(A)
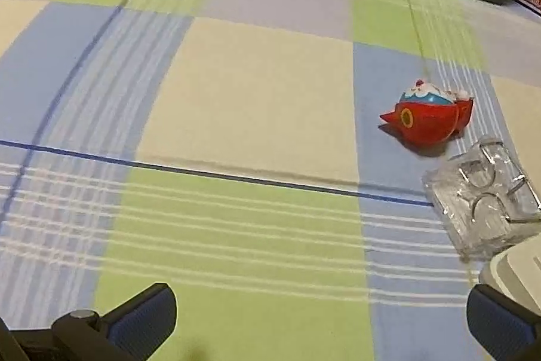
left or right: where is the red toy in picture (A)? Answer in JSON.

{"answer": "right"}

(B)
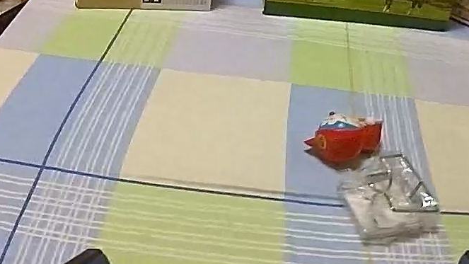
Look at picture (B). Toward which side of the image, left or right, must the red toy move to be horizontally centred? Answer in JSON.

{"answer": "left"}

